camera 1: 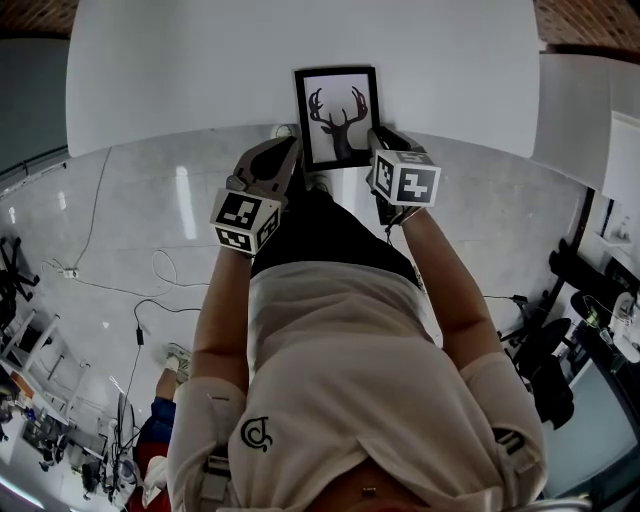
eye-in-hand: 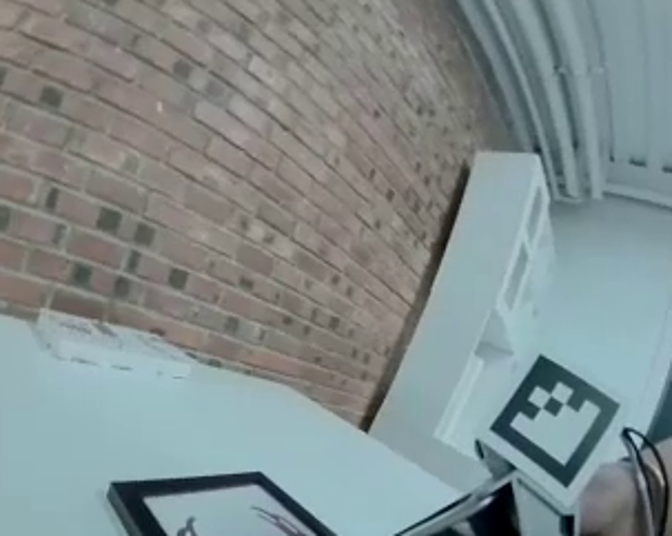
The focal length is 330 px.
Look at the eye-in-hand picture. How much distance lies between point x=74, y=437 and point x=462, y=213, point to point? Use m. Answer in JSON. {"answer_m": 1.479}
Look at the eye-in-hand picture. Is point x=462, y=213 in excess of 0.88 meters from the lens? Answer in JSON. {"answer": true}
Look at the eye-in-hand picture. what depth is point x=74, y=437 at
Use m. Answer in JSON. {"answer_m": 0.189}
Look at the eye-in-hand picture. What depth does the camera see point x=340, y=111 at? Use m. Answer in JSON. {"answer_m": 0.980}
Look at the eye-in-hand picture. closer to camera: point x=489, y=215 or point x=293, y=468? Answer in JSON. {"answer": "point x=293, y=468"}
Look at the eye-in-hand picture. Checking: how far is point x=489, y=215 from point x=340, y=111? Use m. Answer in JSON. {"answer_m": 0.717}
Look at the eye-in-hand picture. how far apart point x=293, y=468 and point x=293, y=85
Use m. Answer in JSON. {"answer_m": 0.865}
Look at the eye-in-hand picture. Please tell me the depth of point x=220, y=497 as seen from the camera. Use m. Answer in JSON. {"answer_m": 0.191}
